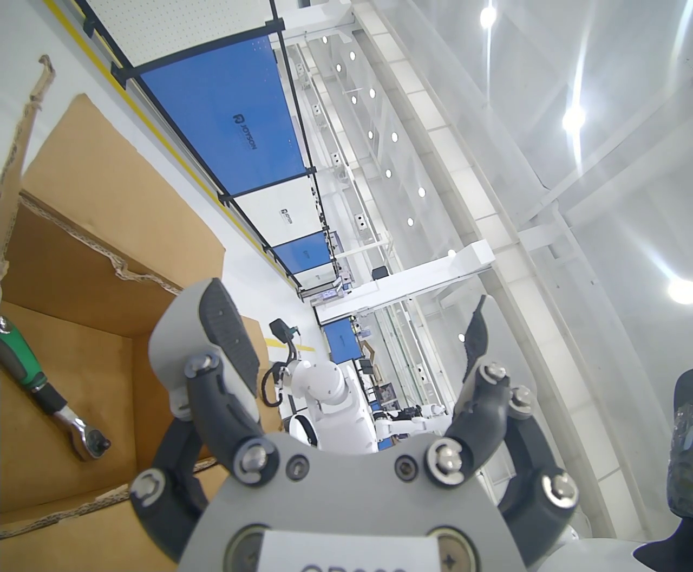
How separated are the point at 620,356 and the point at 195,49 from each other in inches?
282.54

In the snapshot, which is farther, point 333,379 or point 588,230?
point 588,230

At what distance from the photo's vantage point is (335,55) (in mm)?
7989

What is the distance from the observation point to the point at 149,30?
1411 millimetres

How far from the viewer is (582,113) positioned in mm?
3744

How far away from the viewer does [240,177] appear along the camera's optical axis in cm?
268.7

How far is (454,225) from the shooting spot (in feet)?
21.28

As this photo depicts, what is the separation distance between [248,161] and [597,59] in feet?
16.61

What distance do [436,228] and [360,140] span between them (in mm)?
4039

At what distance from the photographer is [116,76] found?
5.007 ft

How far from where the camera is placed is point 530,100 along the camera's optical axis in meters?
4.37

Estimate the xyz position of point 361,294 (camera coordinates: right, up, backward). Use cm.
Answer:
(19.6, -20.1, -629.3)

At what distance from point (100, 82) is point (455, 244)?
6637 mm

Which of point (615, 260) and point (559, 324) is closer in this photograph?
point (615, 260)

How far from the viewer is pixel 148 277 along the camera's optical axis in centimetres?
30.9

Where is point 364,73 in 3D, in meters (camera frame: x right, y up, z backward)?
(0.300, 6.458, -7.629)

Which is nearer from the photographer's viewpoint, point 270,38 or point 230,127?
point 270,38

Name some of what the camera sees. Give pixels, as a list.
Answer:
- wrench (39, 388)
